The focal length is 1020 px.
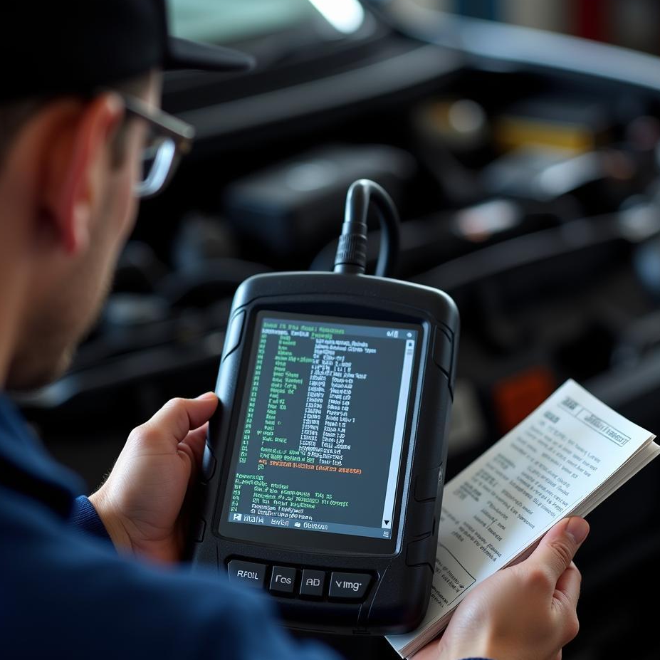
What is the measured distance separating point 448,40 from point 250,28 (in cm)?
45

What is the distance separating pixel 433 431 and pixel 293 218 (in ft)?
2.76

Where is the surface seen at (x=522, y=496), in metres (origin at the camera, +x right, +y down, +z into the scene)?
(0.16, 0.14, 0.83)

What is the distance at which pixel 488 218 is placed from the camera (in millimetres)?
1667

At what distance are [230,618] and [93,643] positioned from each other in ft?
0.22

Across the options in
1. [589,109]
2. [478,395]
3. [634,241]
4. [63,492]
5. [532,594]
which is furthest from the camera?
[589,109]

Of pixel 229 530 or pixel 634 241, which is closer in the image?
pixel 229 530

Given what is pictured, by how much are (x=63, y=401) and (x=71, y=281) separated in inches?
24.6

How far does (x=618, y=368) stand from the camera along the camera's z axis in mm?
1413

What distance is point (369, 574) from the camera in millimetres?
793

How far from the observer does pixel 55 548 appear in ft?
1.70

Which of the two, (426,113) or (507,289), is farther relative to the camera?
(426,113)

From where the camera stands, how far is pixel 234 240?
5.48 feet

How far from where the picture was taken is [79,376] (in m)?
1.23

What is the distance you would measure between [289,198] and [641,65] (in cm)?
86

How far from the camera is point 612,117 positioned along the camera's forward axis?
198 centimetres

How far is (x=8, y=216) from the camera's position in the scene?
0.54 meters

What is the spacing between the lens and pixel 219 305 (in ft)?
4.54

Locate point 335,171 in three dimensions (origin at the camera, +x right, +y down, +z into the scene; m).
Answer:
(0.01, -0.27, 1.74)

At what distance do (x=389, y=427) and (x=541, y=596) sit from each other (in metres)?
0.18

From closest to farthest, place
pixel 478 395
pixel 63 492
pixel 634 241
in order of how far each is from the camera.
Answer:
1. pixel 63 492
2. pixel 478 395
3. pixel 634 241

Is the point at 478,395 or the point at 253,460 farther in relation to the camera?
the point at 478,395

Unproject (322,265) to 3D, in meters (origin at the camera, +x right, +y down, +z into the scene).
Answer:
(-0.01, -0.09, 1.39)
